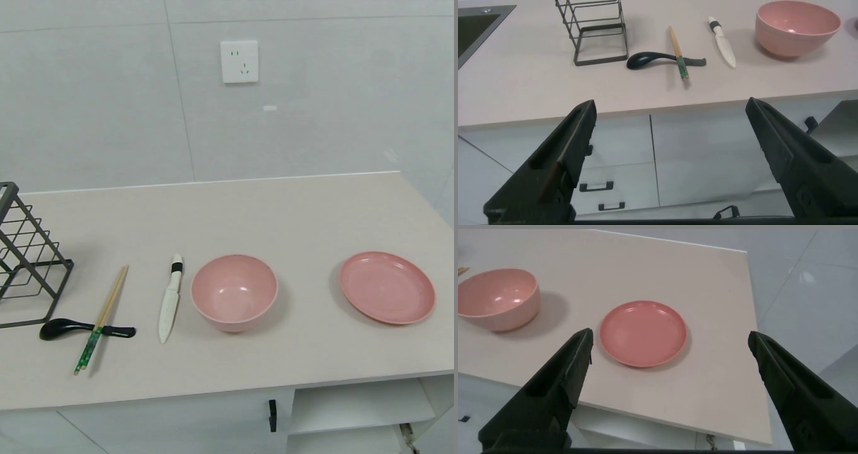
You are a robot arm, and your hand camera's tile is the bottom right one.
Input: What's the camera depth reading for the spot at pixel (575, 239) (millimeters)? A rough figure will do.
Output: 717
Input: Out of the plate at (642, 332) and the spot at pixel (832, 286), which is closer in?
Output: plate at (642, 332)
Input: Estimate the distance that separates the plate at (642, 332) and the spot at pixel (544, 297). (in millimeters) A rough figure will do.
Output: 268
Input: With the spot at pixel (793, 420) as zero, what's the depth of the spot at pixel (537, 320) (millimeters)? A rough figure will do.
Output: 368
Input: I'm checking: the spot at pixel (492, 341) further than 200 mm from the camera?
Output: yes
